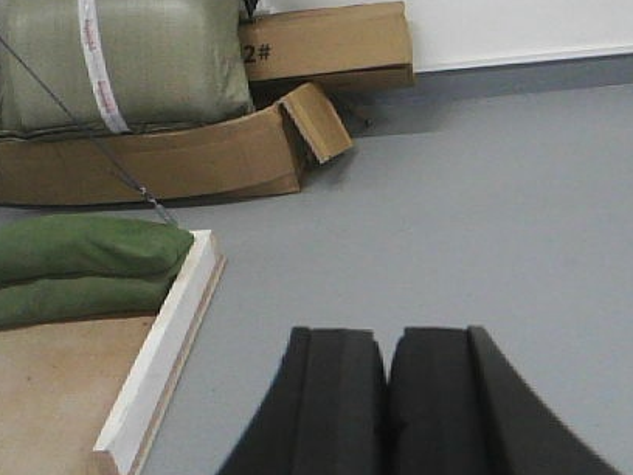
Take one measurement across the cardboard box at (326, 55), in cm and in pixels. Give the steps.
Physical span ≈ 24.0 cm
Opposite edges: (322, 10), (330, 90)
Span in pixels = sqrt((330 - 322)^2 + (90 - 10)^2) = 80 px
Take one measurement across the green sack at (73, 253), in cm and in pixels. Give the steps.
Physical span ≈ 13.2 cm
Opposite edges: (72, 215), (75, 276)
Span in pixels = sqrt((75 - 72)^2 + (276 - 215)^2) = 61 px
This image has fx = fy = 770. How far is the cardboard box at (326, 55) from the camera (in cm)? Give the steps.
Depth = focal length * physical span / span in pixels = 770 * 24.0 / 80 = 231.0 cm
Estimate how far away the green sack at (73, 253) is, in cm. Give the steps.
Depth = focal length * physical span / span in pixels = 770 * 13.2 / 61 = 166.6 cm
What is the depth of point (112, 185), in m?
2.061
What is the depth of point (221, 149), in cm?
196.7
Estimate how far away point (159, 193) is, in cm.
205.5
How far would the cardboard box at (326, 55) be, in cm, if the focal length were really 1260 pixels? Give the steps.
Depth = focal length * physical span / span in pixels = 1260 * 24.0 / 80 = 378.0 cm
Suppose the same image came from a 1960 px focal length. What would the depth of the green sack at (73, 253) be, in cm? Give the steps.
Depth = focal length * physical span / span in pixels = 1960 * 13.2 / 61 = 424.1 cm
